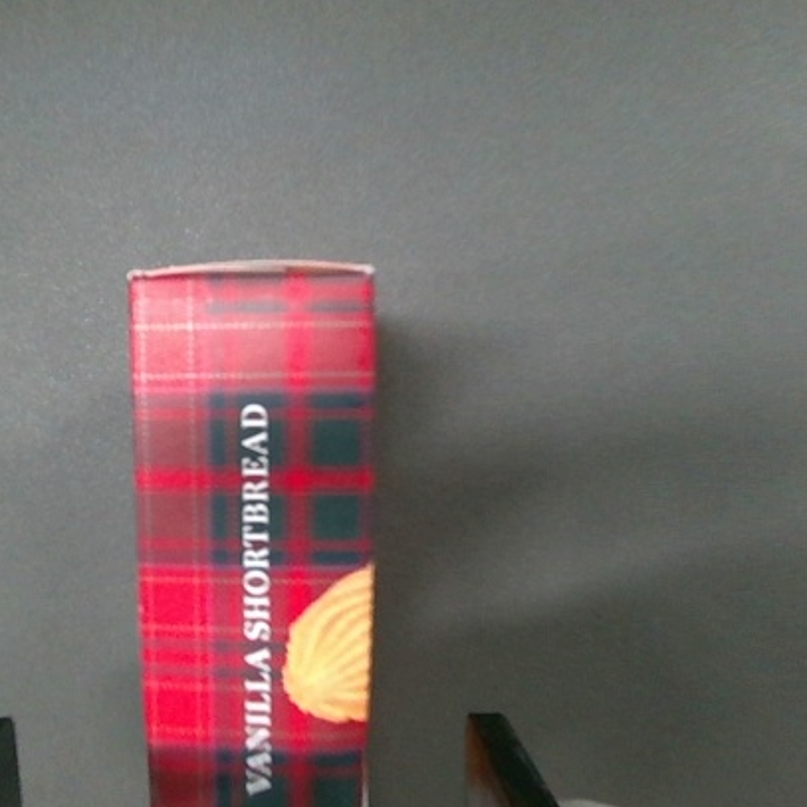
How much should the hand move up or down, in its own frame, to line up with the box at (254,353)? 3.0 in up
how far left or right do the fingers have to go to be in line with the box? 0.2 in to the right
